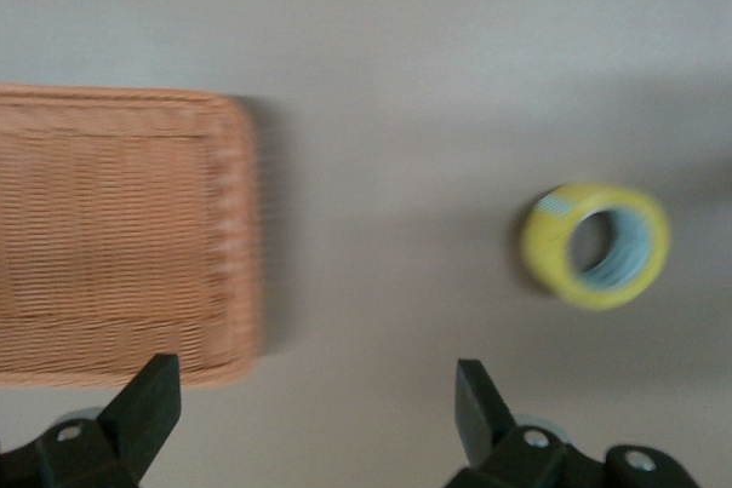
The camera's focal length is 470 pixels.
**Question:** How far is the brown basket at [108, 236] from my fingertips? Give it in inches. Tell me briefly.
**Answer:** Looks like 12.9 inches.

